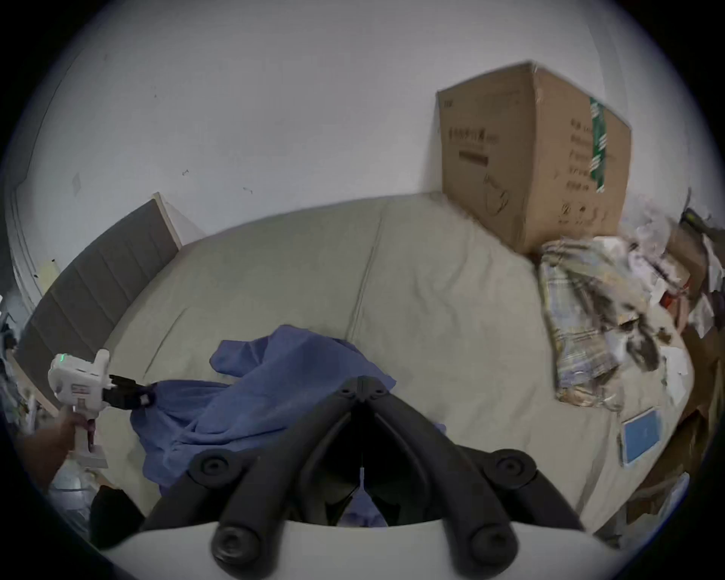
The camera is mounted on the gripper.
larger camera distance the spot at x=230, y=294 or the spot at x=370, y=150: The spot at x=370, y=150.
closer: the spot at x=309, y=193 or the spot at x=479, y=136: The spot at x=479, y=136.
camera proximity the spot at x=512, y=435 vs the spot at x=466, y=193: The spot at x=512, y=435.
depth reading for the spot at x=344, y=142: 78.1 centimeters.
